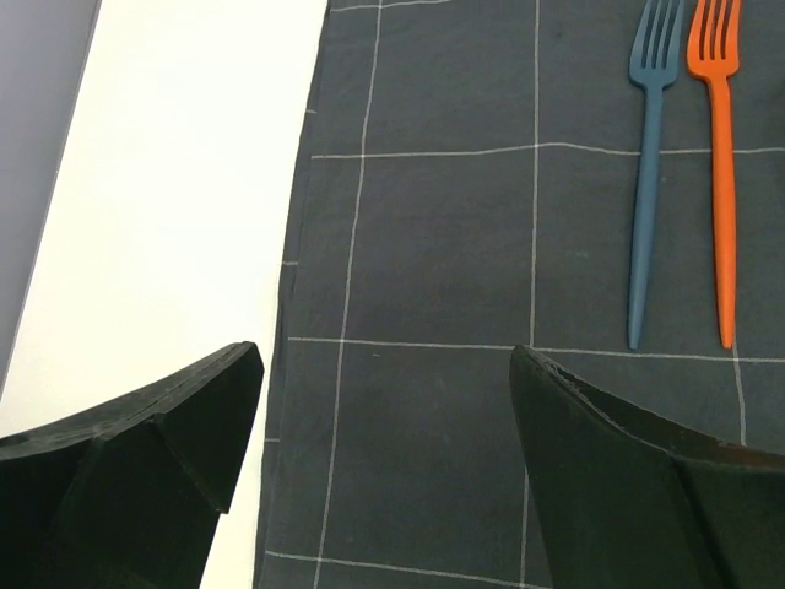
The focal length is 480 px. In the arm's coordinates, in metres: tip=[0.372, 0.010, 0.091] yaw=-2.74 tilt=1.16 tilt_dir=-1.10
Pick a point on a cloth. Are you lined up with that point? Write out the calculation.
Cloth: pixel (464, 190)
Spot straight below the gripper: (417, 377)
Error right in the picture: about 0.023 m
Error up in the picture: about 0.091 m
Picture right, in the arm's axes = (cos(yaw), sin(yaw)) = (cos(-2.74), sin(-2.74)) = (-0.920, -0.391)
Picture up, in the arm's axes = (-sin(yaw), cos(yaw)) = (0.391, -0.920)
Move = error right * picture right + error up * picture up = 0.023 * (-0.920, -0.391) + 0.091 * (0.391, -0.920) = (0.014, -0.093) m
New position = tip + move = (0.372, 0.010) + (0.014, -0.093) = (0.386, -0.083) m
Length of the move = sqrt(0.014^2 + (-0.093)^2) = 0.094 m
Lined up (within 0.02 m)? 0.094 >= 0.02, so no
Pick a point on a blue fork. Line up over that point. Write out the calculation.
Blue fork: pixel (655, 55)
Spot straight below the gripper: (417, 377)
Error right in the picture: about 0.121 m
Error up in the picture: about 0.158 m
Picture right, in the arm's axes = (cos(yaw), sin(yaw)) = (cos(-2.74), sin(-2.74)) = (-0.920, -0.391)
Picture up, in the arm's axes = (-sin(yaw), cos(yaw)) = (0.391, -0.920)
Move = error right * picture right + error up * picture up = 0.121 * (-0.920, -0.391) + 0.158 * (0.391, -0.920) = (-0.050, -0.193) m
New position = tip + move = (0.372, 0.010) + (-0.050, -0.193) = (0.322, -0.183) m
Length of the move = sqrt((-0.050)^2 + (-0.193)^2) = 0.199 m
Lined up to begin with (within 0.02 m)? 0.199 >= 0.02, so no
